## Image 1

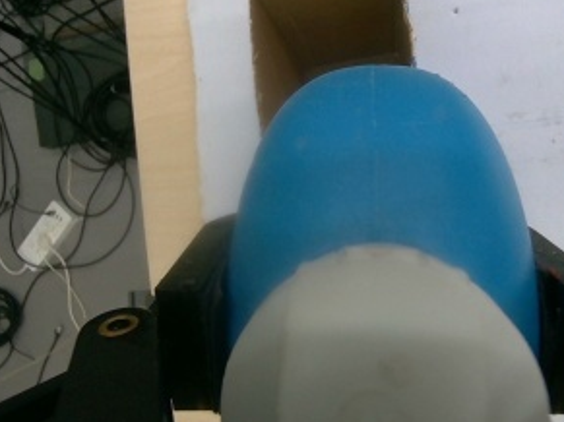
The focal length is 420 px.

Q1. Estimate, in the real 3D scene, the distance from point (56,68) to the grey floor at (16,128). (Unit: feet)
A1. roughly 0.8 ft

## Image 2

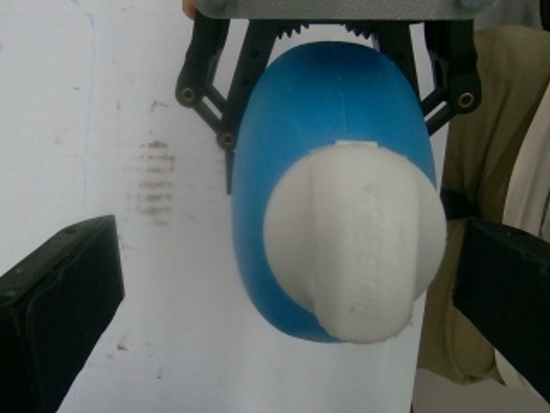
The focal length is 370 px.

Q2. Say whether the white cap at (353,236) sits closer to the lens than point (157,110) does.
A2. yep

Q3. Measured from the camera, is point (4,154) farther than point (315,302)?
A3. yep

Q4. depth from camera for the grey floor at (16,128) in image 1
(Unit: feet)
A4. Depth: 4.6 ft.

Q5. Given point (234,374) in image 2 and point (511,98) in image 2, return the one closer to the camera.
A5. That's point (234,374) in image 2.

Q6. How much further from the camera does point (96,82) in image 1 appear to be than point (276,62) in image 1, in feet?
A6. 3.1 ft behind.

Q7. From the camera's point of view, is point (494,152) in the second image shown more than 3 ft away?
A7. nope

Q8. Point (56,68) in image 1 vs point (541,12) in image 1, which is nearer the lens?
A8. It looks like point (541,12) in image 1 is nearer.

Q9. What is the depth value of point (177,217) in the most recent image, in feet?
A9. About 1.0 ft from the camera.

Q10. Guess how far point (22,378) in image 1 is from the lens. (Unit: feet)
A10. The camera is 4.6 ft from point (22,378) in image 1.

